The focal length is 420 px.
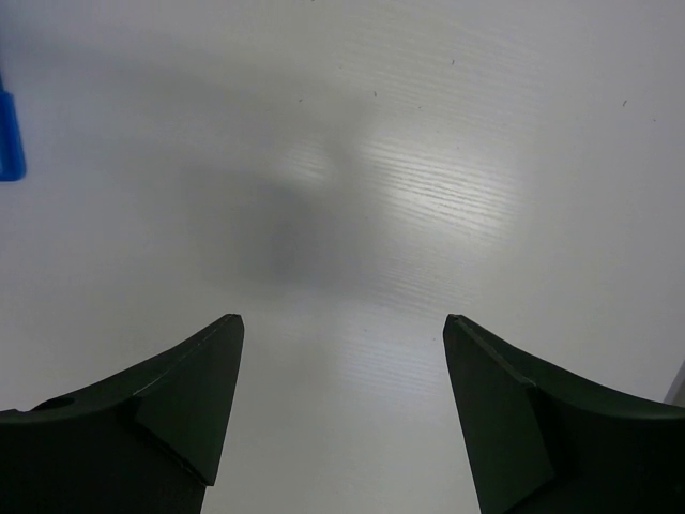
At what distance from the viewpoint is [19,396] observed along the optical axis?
32.4 cm

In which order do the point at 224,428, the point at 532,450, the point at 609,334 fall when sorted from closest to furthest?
the point at 532,450, the point at 224,428, the point at 609,334

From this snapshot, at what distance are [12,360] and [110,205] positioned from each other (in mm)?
149

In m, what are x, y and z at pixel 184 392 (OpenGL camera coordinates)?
(-0.038, -0.030, -0.096)

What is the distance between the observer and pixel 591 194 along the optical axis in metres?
0.294

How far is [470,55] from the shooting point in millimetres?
270

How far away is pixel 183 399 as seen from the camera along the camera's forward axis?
0.095 m

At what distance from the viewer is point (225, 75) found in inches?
10.62

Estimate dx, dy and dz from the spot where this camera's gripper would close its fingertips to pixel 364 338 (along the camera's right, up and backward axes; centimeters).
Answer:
(1.3, -3.6, -16.8)

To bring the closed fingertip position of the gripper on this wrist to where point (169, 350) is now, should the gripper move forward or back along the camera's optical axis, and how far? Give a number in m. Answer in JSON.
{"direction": "back", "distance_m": 0.042}

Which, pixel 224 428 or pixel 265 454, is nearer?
pixel 224 428

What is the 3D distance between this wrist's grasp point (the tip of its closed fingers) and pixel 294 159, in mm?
166

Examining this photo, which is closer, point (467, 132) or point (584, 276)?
point (467, 132)

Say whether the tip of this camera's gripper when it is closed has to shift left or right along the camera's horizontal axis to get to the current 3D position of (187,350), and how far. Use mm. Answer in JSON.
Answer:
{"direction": "left", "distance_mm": 38}

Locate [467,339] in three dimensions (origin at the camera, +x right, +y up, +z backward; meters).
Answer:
(0.034, -0.022, -0.122)

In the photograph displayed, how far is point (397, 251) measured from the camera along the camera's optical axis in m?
0.301

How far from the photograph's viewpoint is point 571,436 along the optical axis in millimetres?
66

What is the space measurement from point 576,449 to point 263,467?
33.0cm

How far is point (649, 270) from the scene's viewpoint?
308 millimetres

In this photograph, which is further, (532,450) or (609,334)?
(609,334)

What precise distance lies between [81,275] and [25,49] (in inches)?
5.87

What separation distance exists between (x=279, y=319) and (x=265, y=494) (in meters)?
0.158

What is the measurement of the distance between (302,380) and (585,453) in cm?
28.0

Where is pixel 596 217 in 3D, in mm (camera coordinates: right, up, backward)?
(176, 32, -298)

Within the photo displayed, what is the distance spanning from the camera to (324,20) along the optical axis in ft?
0.863

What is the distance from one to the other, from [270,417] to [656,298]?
0.310 m

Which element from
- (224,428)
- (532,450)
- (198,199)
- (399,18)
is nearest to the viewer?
(532,450)
